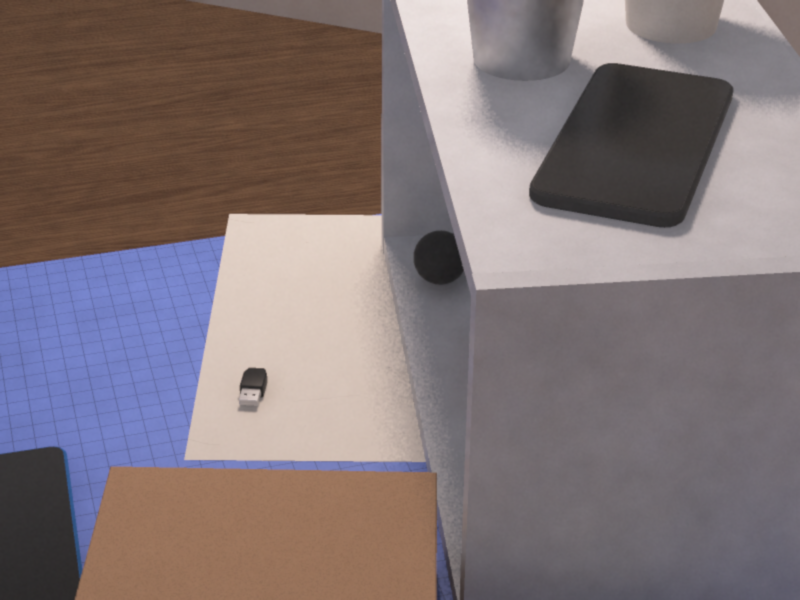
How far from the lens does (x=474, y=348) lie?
2.405ft

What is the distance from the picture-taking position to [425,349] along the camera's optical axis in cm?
104.3

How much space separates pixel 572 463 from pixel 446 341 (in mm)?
283

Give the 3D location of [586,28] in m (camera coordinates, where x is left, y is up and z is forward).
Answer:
(-0.112, 0.162, 0.956)

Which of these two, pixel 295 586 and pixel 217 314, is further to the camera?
pixel 217 314

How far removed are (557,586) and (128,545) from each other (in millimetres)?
220

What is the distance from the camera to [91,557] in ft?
2.63

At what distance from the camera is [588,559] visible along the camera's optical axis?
0.81m

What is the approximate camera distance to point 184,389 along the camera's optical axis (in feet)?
3.37

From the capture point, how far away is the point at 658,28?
93.6 centimetres

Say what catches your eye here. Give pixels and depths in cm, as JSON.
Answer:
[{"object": "USB stick", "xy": [252, 386], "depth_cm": 101.5}]

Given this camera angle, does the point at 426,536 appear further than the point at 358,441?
No

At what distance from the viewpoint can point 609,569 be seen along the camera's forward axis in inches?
32.28

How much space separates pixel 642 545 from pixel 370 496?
0.14 meters

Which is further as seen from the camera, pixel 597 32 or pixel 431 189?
pixel 431 189

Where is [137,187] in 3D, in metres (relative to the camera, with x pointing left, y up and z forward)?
(0.490, 0.210, 2.985)

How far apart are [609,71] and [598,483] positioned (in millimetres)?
240

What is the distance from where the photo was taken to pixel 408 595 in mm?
780
